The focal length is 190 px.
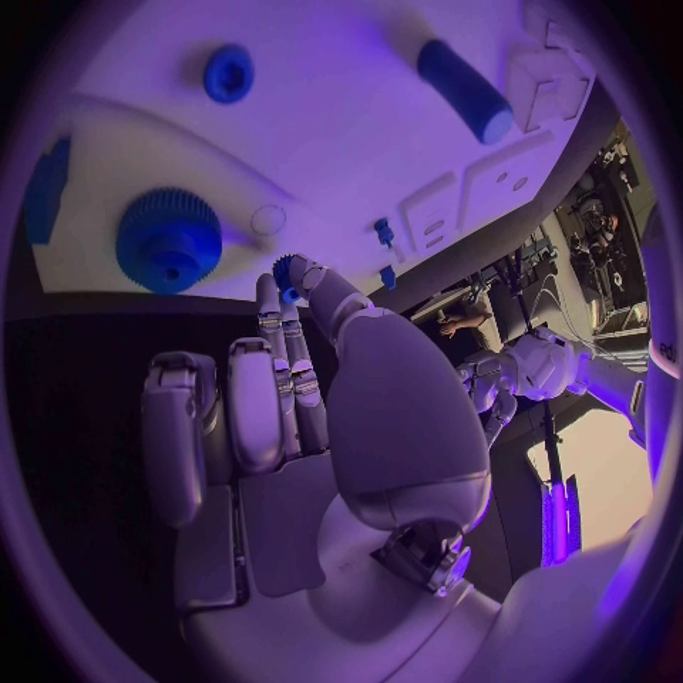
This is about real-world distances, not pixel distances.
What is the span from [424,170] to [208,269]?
0.153m

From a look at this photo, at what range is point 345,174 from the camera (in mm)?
97

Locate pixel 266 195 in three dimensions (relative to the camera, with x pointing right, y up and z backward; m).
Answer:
(-0.038, 0.064, -0.090)

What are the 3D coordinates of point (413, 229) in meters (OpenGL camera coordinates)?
(0.082, 0.094, -0.181)

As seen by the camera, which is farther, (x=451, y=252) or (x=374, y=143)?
(x=451, y=252)

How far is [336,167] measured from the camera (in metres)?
0.090

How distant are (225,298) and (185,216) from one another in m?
0.099

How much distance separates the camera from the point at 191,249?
7.6 cm

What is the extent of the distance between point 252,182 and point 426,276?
39.8cm

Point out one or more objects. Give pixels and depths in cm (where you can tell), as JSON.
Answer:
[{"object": "blue gear", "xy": [170, 239], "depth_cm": 6.5}, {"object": "blue cylinder", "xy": [463, 88]}]

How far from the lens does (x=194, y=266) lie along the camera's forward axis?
84 mm

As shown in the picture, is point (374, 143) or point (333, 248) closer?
point (374, 143)

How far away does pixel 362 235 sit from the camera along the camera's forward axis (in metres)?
0.164

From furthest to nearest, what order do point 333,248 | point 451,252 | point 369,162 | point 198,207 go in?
point 451,252, point 333,248, point 369,162, point 198,207

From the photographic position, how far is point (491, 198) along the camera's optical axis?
0.158 metres

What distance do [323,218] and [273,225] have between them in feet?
0.117

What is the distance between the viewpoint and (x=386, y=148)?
85 mm

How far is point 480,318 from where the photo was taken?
1.443m
